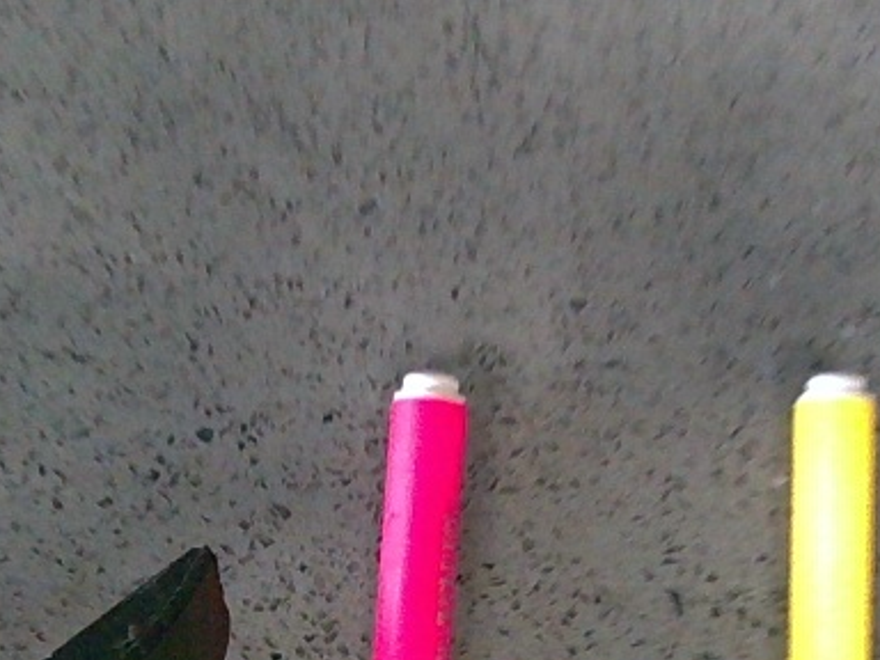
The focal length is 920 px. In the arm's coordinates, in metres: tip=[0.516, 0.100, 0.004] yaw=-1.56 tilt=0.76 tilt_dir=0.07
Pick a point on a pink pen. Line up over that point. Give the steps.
Pink pen: pixel (427, 415)
Going straight down, the gripper lands at: (562, 586)
Gap right in the image ≈ -0.027 m
Gap up in the image ≈ 0.033 m
Image right, in the arm's axes = (cos(yaw), sin(yaw)) = (cos(-1.56), sin(-1.56)) = (0.011, -1.000)
Image up, in the arm's axes = (-sin(yaw), cos(yaw)) = (1.000, 0.011)
Move = gap right × image right + gap up × image up = -0.027 × (0.011, -1.000) + 0.033 × (1.000, 0.011) = (0.033, 0.027) m
Goal = tip + move = (0.516, 0.100) + (0.033, 0.027) = (0.549, 0.127) m
Length of the move = √(0.033² + 0.027²) = 0.043 m
Already lined up (within 0.02 m)? 0.043 ≥ 0.02, so no
